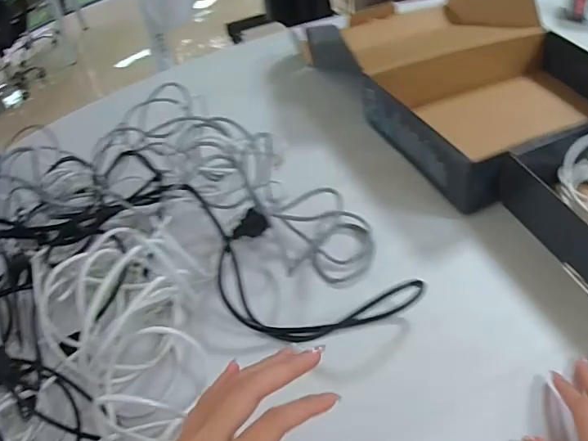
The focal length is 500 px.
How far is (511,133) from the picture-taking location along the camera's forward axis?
51.2 centimetres

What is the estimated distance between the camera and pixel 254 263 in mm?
555

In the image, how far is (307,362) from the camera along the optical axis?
277 mm

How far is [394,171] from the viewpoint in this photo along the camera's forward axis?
608 millimetres

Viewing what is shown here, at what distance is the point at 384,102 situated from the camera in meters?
0.624

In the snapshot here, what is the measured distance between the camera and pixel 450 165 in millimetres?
520

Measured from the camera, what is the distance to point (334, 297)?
0.495 m

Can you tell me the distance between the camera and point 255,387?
0.262 meters

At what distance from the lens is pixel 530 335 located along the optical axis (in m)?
0.420
